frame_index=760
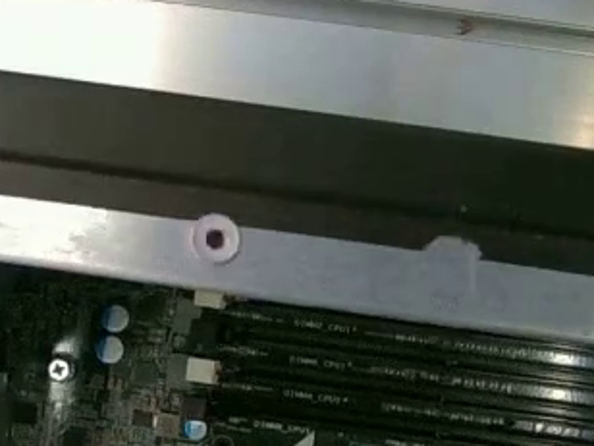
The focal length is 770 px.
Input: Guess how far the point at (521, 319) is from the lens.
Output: Roughly 7.5 centimetres
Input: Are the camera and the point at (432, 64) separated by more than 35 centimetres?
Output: No
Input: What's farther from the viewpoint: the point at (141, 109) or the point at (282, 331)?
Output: The point at (282, 331)
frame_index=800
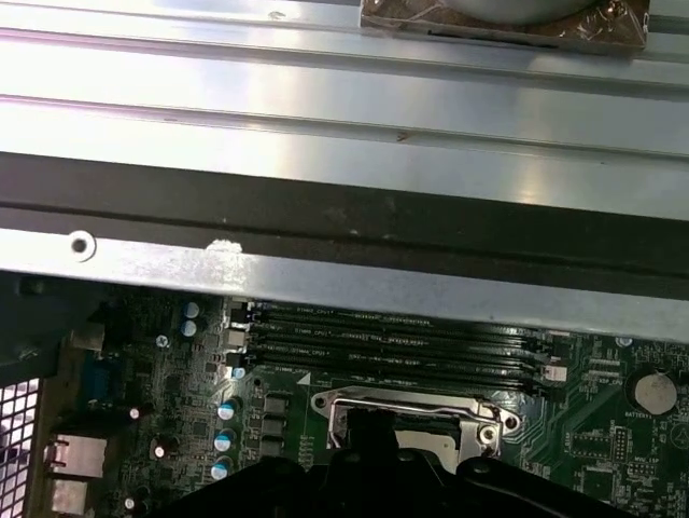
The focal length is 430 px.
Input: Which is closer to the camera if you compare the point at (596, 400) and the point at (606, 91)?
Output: The point at (596, 400)
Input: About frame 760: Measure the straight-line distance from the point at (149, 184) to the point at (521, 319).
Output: Roughly 3.8 centimetres
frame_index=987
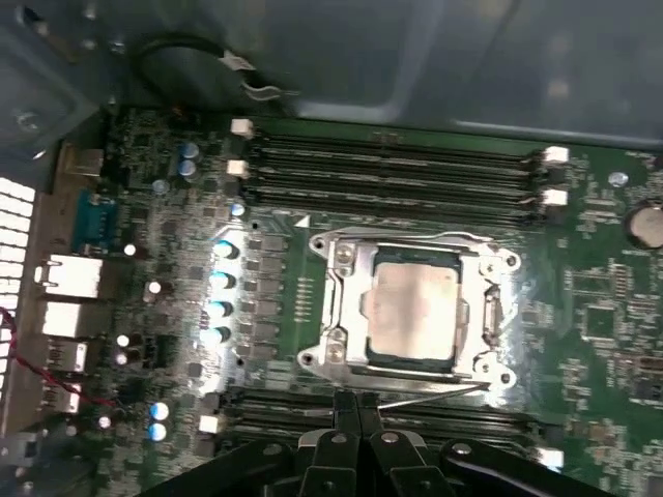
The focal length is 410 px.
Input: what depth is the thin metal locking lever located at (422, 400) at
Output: Roughly 19.2 centimetres
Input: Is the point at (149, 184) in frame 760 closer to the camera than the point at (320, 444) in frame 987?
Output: Yes
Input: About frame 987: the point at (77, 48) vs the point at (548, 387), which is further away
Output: The point at (548, 387)
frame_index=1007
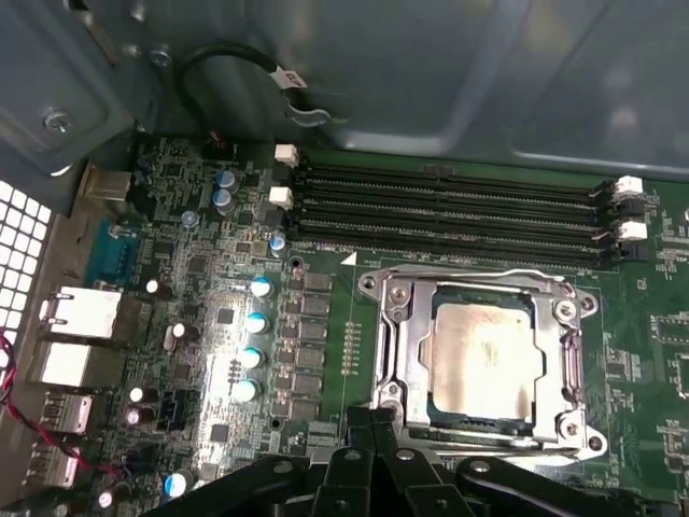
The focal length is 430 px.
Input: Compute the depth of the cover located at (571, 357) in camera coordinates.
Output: Roughly 17.1 centimetres
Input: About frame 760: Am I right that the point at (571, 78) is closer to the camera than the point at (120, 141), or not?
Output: No
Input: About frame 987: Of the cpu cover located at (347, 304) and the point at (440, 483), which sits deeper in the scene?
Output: The cpu cover located at (347, 304)
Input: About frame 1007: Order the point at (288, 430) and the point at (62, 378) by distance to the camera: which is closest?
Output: The point at (62, 378)
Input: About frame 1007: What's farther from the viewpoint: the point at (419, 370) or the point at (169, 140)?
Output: The point at (169, 140)
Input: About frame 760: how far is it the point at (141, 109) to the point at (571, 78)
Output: Roughly 21.9 centimetres
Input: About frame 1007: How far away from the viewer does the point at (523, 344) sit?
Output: Roughly 17.0 centimetres
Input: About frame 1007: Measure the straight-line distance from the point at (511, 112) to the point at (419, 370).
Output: Roughly 10.7 centimetres
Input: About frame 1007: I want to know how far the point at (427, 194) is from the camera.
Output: Roughly 19.3 centimetres
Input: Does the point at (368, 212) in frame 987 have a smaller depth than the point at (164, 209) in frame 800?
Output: No
